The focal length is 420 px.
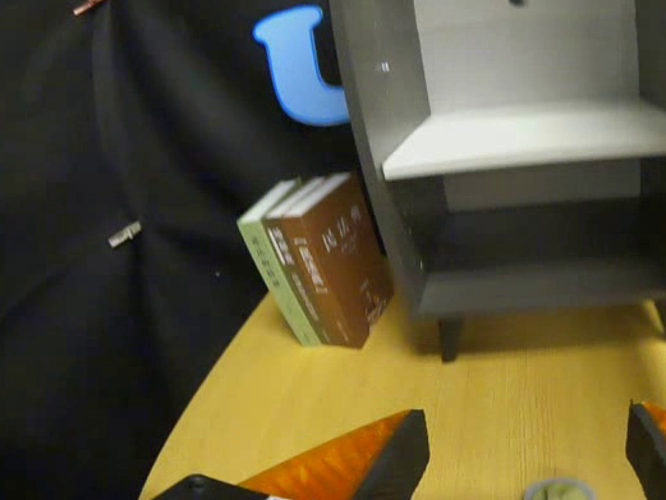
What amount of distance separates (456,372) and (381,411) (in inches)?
4.78

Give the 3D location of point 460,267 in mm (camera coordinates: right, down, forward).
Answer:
(177, 29, 564)

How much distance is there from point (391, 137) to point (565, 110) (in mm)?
258

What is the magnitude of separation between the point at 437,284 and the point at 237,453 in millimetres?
426

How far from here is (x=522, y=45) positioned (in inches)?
20.71

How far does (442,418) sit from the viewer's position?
476 millimetres

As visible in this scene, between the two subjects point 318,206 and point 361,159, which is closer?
point 361,159

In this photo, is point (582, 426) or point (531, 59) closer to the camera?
point (582, 426)

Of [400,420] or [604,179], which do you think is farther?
[604,179]

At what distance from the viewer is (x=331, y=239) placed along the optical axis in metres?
0.61

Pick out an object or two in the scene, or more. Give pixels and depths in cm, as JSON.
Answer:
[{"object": "tabletop", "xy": [518, 391], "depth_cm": 45.8}, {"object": "cabinet", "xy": [518, 133], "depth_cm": 42.8}]

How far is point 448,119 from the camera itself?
0.58 metres

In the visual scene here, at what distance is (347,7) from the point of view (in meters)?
0.34

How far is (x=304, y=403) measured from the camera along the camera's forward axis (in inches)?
23.64

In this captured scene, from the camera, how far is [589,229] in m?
0.52

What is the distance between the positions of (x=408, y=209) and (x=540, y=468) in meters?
0.38

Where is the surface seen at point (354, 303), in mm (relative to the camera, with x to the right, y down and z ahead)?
(31, 94, 653)

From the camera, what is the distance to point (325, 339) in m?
0.69
